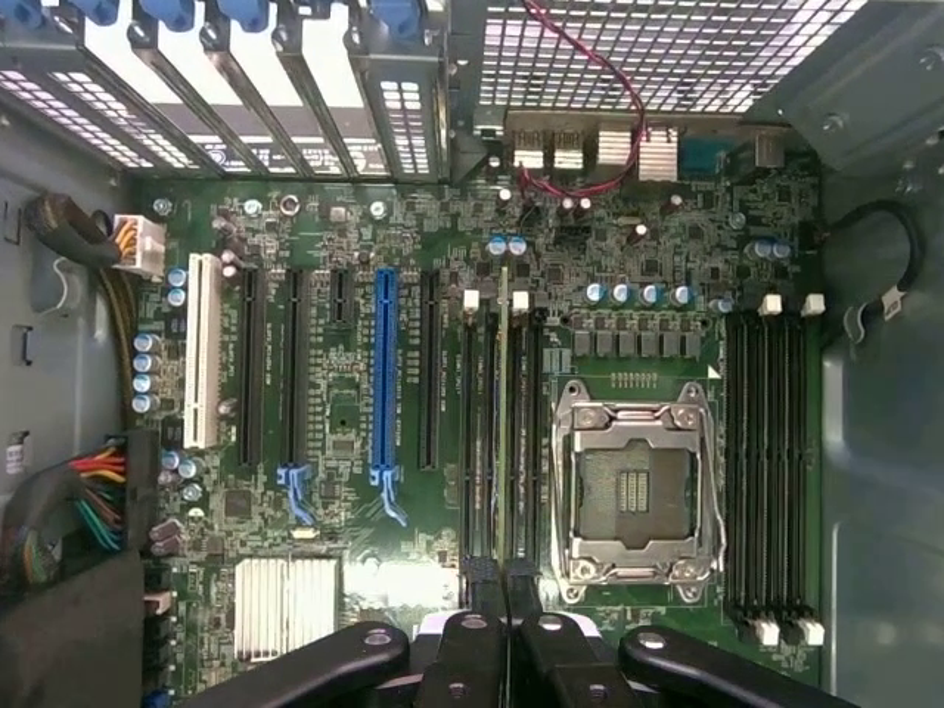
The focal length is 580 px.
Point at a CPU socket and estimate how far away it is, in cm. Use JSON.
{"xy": [634, 486], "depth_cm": 26.9}
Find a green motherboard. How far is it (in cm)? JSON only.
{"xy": [512, 310], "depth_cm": 25.9}
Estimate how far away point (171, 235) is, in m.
0.27
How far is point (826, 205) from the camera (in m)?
0.28
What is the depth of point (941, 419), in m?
0.21
